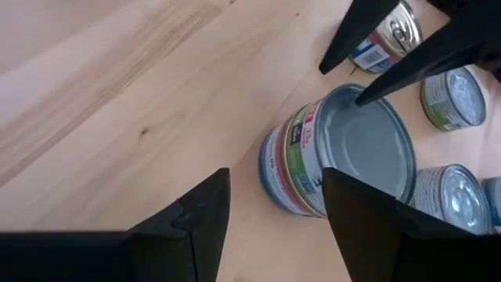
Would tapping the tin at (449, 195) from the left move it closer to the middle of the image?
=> no
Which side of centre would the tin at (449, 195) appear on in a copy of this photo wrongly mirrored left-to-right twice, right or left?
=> right
